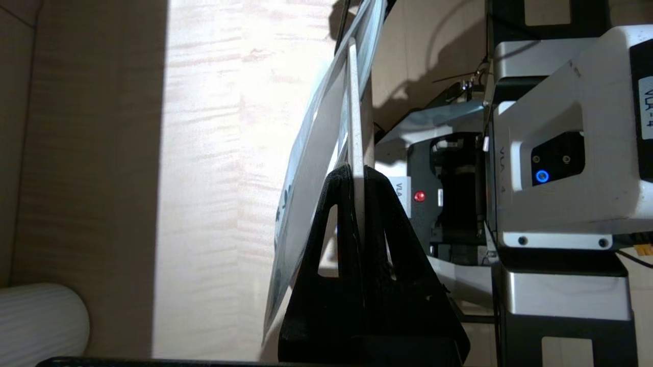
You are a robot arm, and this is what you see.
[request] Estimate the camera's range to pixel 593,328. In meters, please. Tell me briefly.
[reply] The distance from the camera to pixel 593,328 is 0.406 m.
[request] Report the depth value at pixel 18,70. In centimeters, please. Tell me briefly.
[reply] The distance between the lens and pixel 18,70 is 34.6 cm.
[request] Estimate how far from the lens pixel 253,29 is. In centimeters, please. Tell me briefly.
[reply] In this image, the depth of pixel 253,29 is roughly 34.6 cm.
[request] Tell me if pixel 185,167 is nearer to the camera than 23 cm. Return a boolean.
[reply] false
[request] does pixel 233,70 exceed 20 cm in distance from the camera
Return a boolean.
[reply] true
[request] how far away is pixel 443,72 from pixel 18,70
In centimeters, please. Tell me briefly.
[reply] Straight-line distance, pixel 18,70 to pixel 443,72: 109.6 cm.
